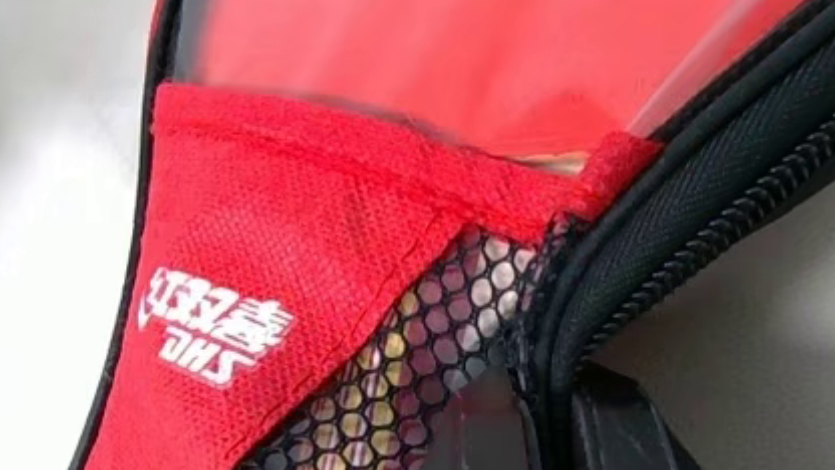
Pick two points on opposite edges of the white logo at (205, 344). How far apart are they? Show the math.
True span ≈ 1.4 cm
Opposite edges: (195, 376), (223, 288)
Span in the image = √((223 - 195)² + (376 - 288)²) = 92 px
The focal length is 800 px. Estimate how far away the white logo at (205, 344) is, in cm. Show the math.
Distance = focal length × true span / span in the image = 800 × 1.4 / 92 = 12.2 cm
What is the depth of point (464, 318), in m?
0.100
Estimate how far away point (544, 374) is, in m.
0.087
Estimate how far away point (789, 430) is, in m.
0.102
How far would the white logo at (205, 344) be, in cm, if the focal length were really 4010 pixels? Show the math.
Distance = focal length × true span / span in the image = 4010 × 1.4 / 92 = 61.0 cm
